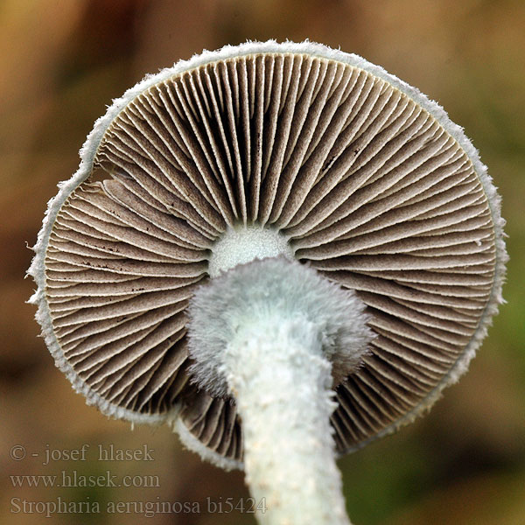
The physical width of the mushroom stem at pixel (287, 420) comes out to 0.008 meters.
Width-wise, the mushroom cap at pixel (284, 181) comes in at 0.049 meters.
The distance between the camera and the mushroom stem at pixel (287, 420) comes out to 0.085 meters.
